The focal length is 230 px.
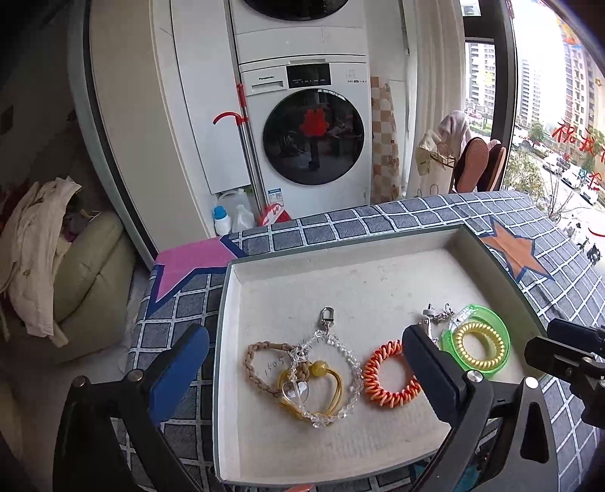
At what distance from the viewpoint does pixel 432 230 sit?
248 mm

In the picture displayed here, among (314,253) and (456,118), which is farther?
(456,118)

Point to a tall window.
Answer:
(556, 95)

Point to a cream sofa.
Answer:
(87, 273)

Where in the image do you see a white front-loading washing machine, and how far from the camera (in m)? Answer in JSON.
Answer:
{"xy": [316, 136], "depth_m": 0.987}

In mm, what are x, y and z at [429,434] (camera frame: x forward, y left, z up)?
(120, -94, -133)

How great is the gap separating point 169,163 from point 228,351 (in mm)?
758

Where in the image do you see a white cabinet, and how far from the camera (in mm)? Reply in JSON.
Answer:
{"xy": [200, 114], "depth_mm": 821}

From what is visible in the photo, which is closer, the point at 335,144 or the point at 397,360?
the point at 397,360

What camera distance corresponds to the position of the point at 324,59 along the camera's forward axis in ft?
2.440

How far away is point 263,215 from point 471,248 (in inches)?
33.54

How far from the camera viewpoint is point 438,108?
78.6cm

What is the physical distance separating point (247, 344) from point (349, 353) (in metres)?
0.094

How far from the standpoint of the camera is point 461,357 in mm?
149

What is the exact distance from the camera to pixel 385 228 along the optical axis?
1.009ft

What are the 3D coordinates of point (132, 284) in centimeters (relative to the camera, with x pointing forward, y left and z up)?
(97.6, 90.2, -13.1)

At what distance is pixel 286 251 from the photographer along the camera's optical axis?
0.246m

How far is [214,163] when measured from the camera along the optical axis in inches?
39.40

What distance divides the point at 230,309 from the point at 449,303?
22.0cm

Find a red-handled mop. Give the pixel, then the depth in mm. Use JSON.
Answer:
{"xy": [248, 151], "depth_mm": 804}

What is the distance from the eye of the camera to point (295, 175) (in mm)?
1099

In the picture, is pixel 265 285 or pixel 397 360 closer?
pixel 397 360
